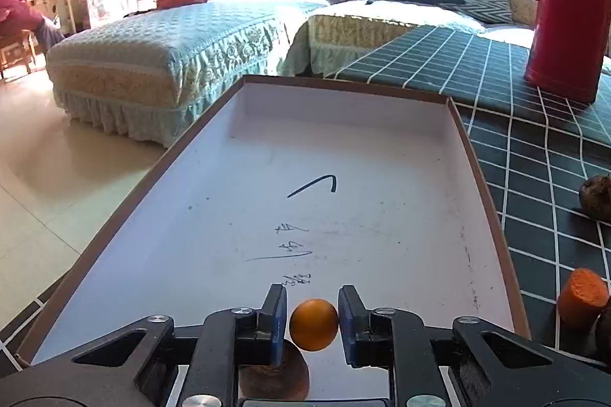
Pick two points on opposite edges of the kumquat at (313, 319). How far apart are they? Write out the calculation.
Real size: about 1.9 cm
Edge pixels: (313, 298), (313, 352)
Size in pixels = 352 - 298 = 54 px
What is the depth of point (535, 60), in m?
0.500
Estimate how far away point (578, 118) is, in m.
0.404
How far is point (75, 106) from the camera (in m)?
1.396
